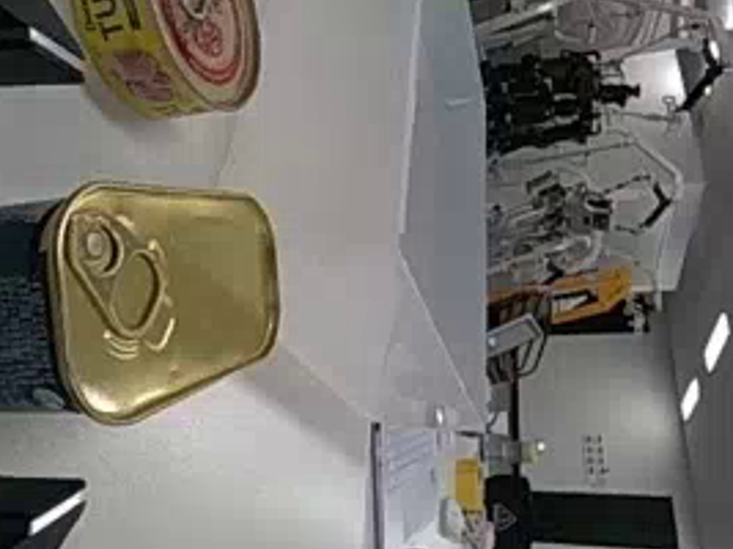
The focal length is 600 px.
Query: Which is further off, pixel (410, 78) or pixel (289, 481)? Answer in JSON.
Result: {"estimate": "pixel (289, 481)"}
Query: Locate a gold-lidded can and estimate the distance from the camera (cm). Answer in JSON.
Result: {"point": [163, 303], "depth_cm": 15.4}
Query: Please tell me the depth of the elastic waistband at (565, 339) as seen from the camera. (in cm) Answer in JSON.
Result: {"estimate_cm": null}
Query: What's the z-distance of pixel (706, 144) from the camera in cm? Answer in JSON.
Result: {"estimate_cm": 611.6}
